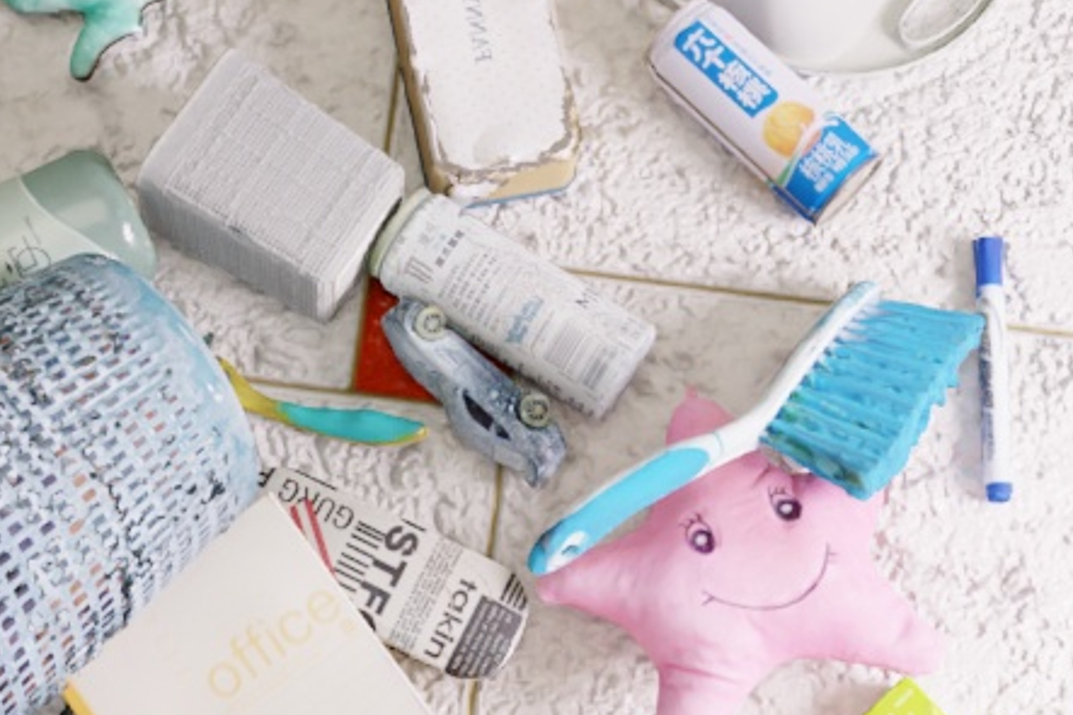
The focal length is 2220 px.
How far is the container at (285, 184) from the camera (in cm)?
116.0
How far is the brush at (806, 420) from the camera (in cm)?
107.7
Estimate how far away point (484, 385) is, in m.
1.129
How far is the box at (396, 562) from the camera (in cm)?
111.9
